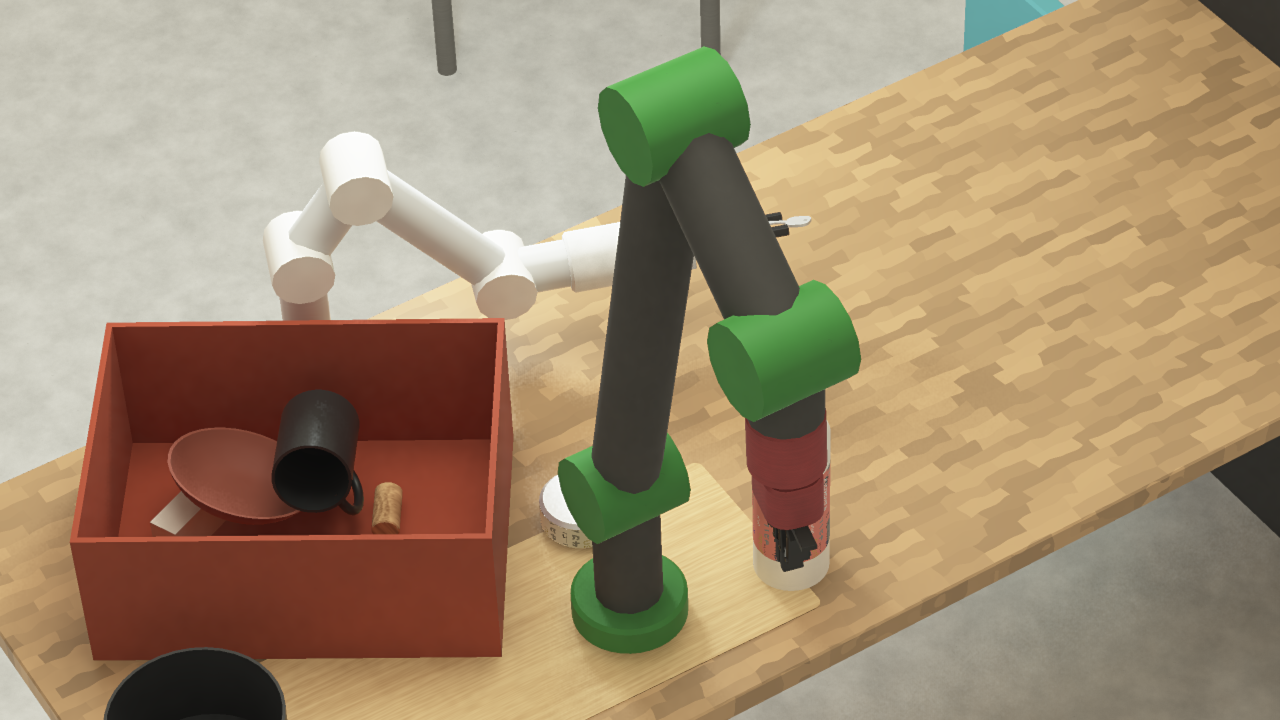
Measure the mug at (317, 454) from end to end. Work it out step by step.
Real size ≈ 12.3 cm
Edge pixels: (317, 390), (317, 512)
Apparent size = 512 − 390 = 122 px
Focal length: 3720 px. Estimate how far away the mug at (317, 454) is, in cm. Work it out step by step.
Depth = focal length × real size ÷ apparent size = 3720 × 12.3 ÷ 122 = 375.0 cm
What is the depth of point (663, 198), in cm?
312.4
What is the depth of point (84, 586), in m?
3.565
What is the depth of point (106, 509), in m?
3.687
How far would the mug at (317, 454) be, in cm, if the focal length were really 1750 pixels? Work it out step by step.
Depth = focal length × real size ÷ apparent size = 1750 × 12.3 ÷ 122 = 176.4 cm
